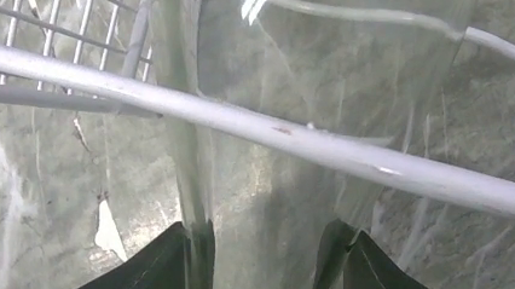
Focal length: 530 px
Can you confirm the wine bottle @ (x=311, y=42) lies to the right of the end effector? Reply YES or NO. YES
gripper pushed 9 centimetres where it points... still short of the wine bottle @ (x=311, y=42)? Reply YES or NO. NO
